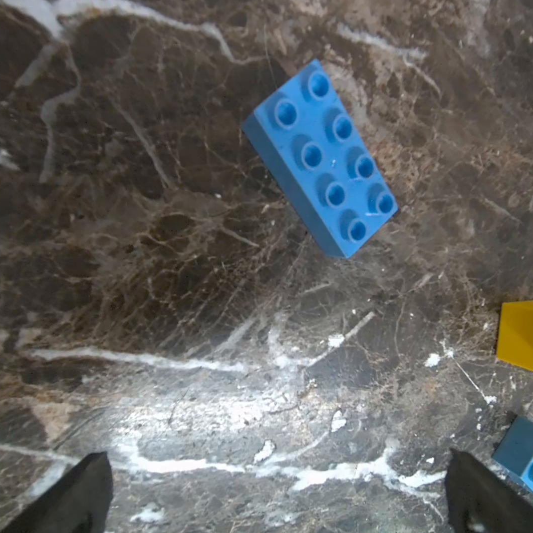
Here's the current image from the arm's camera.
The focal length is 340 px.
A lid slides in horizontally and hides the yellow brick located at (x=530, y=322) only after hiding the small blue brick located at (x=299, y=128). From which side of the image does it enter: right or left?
Left.

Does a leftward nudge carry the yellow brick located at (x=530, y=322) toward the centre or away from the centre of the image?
Toward the centre.

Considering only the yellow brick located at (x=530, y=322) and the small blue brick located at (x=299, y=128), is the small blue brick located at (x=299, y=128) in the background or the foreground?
The foreground.

